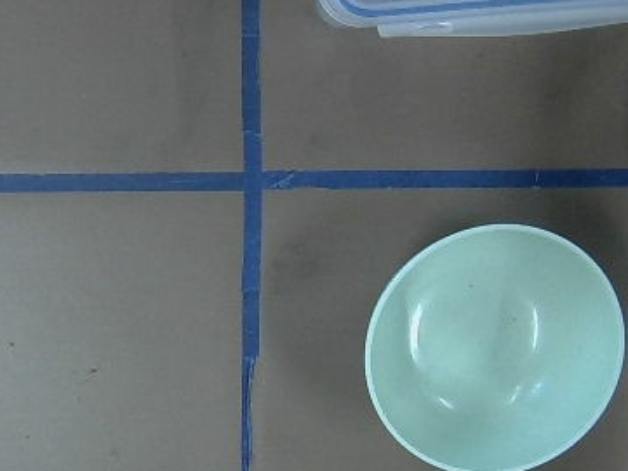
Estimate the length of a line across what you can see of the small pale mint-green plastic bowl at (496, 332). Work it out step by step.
True size ≈ 13.2 cm
Edges: (366, 350), (623, 350)
Size in pixels = 623 - 366 = 257 px
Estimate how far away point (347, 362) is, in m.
0.475
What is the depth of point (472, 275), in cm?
45.6
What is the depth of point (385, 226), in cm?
45.7
